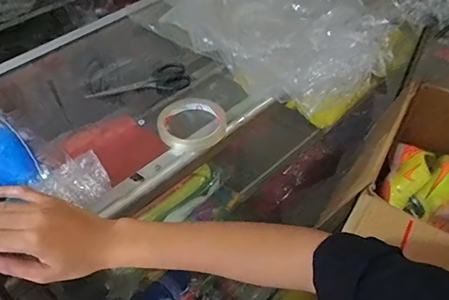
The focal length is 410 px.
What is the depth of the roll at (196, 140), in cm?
55.5
